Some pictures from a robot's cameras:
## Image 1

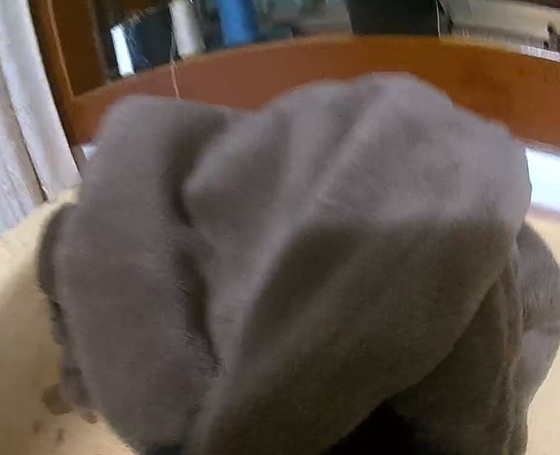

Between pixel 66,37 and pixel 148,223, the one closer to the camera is pixel 148,223.
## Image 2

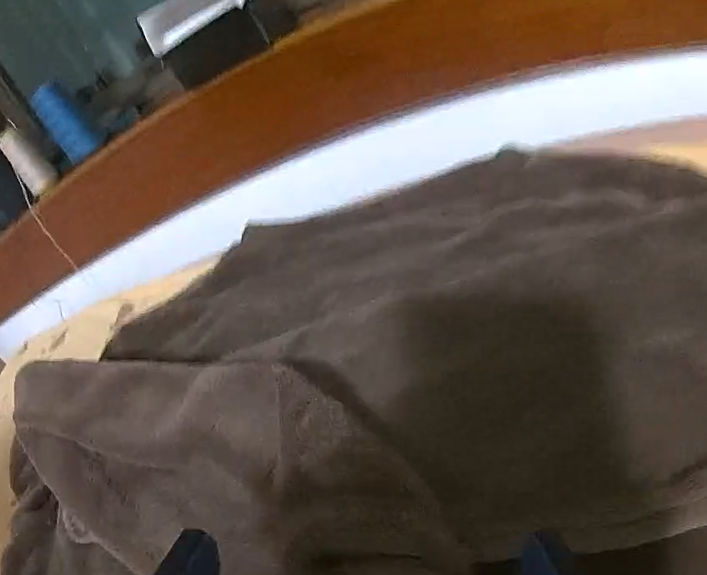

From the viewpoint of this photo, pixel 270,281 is 40.0 cm away.
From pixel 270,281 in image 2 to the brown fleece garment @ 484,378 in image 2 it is 21.3 cm.
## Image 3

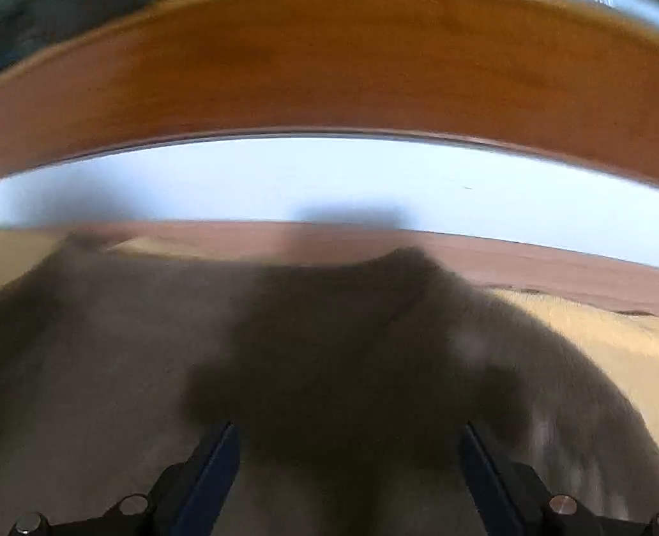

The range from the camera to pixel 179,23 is 20.3 cm.
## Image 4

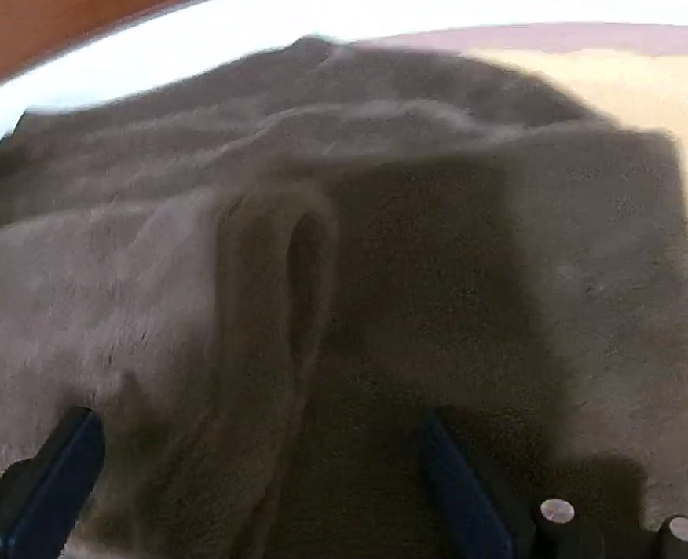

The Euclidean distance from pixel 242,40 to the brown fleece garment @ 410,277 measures 29.5 cm.
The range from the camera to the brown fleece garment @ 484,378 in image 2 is 23.6 cm.
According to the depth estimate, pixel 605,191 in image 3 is 22.4 cm from the camera.
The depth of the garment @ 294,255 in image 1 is 6.9 cm.
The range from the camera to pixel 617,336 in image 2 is 22.4 cm.
